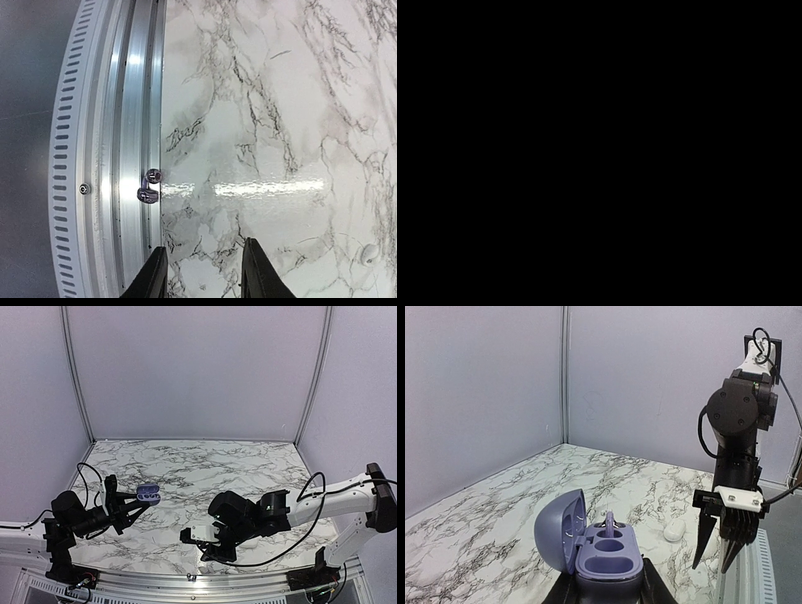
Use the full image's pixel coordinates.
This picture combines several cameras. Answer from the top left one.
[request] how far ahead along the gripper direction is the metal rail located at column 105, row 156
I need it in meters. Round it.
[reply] 0.11 m
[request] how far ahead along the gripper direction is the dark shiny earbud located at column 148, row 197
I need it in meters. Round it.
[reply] 0.08 m
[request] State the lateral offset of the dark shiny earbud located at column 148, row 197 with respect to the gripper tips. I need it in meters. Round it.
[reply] 0.04 m to the left
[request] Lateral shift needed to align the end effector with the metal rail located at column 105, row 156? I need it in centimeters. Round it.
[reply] 8 cm to the left
